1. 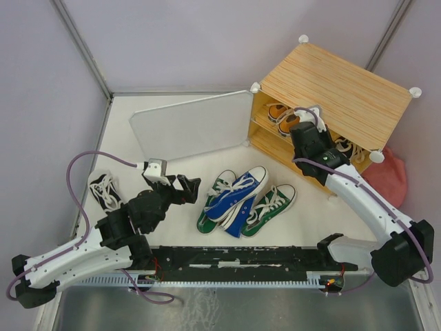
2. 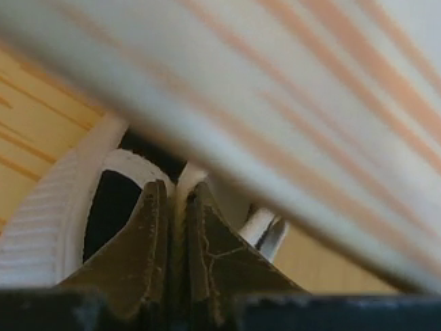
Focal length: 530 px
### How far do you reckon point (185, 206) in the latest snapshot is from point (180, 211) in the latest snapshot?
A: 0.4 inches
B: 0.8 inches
A

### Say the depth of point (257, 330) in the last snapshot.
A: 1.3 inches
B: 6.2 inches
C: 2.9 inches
A

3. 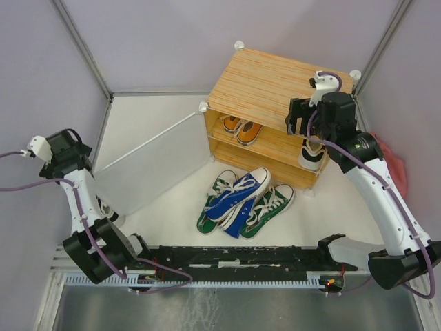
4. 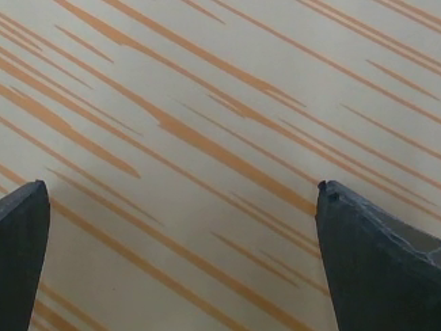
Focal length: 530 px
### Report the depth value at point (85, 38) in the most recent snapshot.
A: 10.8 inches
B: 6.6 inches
B

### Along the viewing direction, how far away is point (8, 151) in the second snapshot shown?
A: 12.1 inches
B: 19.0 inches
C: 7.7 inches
A

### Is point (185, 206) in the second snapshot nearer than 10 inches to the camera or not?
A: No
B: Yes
B

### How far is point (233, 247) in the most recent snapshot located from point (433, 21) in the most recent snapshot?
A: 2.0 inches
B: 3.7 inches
B

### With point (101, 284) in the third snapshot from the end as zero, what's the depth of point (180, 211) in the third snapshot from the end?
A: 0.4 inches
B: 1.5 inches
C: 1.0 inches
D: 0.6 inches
B

